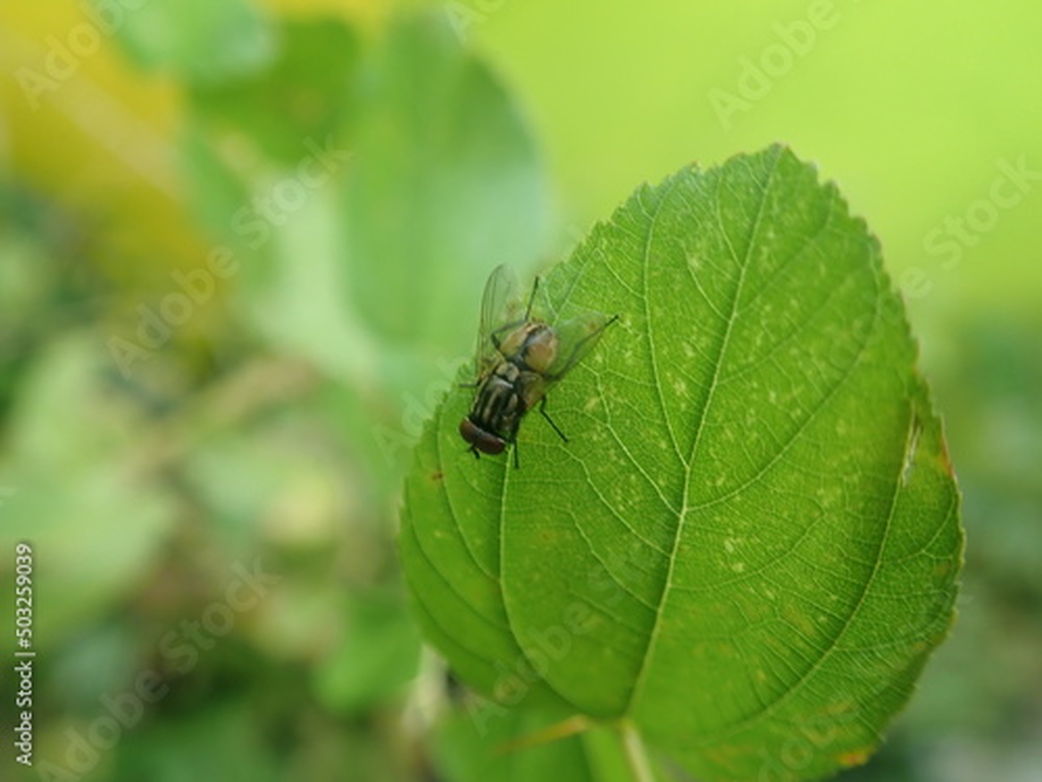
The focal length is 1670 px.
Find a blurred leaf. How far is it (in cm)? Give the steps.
Pixel: (436, 190)
Opposite edges: (419, 386), (440, 19)
Size in pixels = √((440 - 419)² + (386 - 19)²) = 368 px
Real size ≈ 2.5 cm
Depth = focal length × real size / size in pixels = 1670 × 2.5 / 368 = 11.3 cm
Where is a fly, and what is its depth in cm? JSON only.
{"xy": [519, 363], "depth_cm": 7.4}
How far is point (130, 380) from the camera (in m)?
0.162
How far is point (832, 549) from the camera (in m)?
0.066
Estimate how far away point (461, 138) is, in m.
0.112
